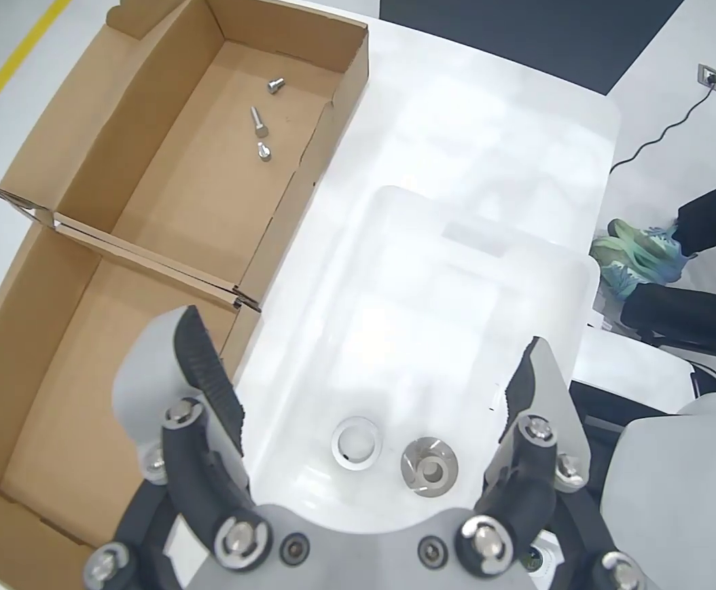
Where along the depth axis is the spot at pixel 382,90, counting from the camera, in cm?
Roughly 41.8 centimeters.
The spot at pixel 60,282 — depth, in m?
Roughly 0.342 meters.
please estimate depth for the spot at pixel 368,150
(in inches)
Roughly 15.7 inches.
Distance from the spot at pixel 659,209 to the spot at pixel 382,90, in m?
Roughly 1.331 meters.
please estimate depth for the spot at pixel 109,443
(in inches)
Roughly 12.7 inches.
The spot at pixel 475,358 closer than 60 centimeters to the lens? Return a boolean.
True
